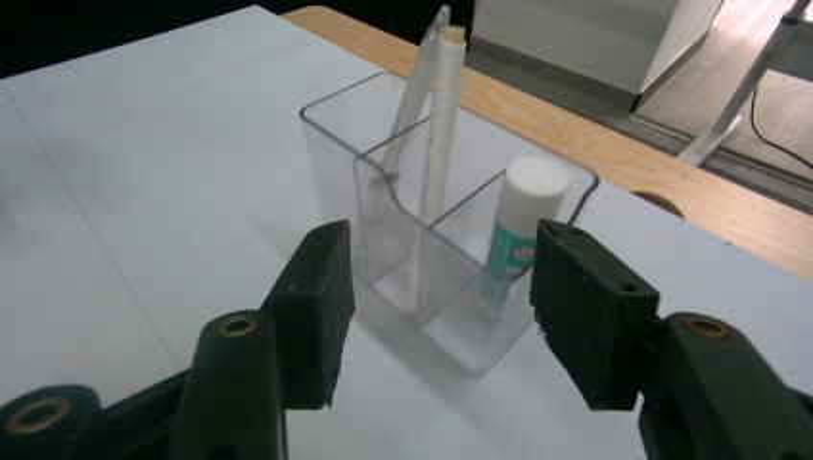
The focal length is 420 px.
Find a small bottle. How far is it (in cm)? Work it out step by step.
Pixel: (537, 179)
Endpoints: (494, 305), (543, 157)
Apparent size = sqrt((543 - 494)**2 + (305 - 157)**2) = 156 px
True size ~ 6.6 cm
Distance = focal length * true size / apparent size = 420 * 6.6 / 156 = 17.8 cm
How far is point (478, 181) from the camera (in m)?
0.23
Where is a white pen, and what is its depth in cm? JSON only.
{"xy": [449, 56], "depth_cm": 17.7}
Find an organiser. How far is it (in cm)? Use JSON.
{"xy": [418, 261], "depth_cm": 18.5}
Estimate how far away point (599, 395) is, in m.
0.07
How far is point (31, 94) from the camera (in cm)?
40.3
